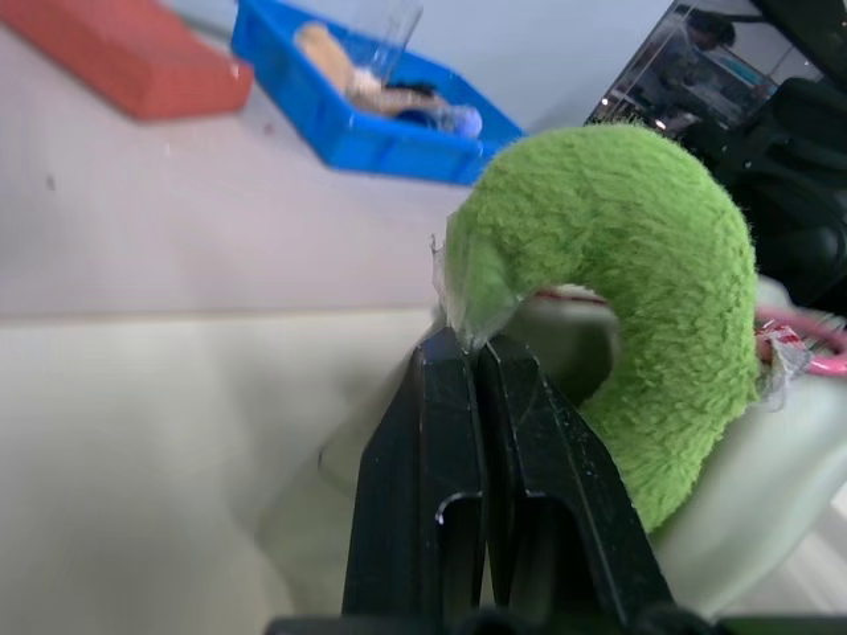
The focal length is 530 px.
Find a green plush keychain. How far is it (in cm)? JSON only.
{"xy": [622, 279], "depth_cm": 8.6}
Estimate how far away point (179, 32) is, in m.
0.423
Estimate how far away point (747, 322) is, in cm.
8.4
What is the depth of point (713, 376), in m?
0.080
